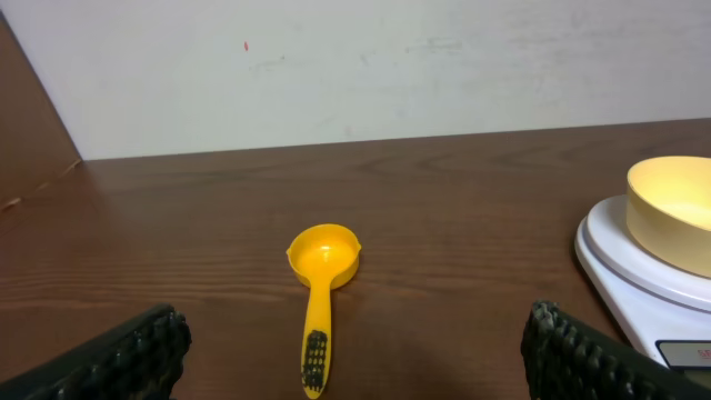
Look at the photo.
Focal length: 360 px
The approach-axis offset between the TCP and the white rectangular digital scale near x=656, y=295 is 13.4 cm.
The TCP must translate sideways to align with the white rectangular digital scale near x=656, y=295, by 21.7 cm to the right.
From the fingertips, the distance to the scoop near x=322, y=253 comes to 25.8 cm.
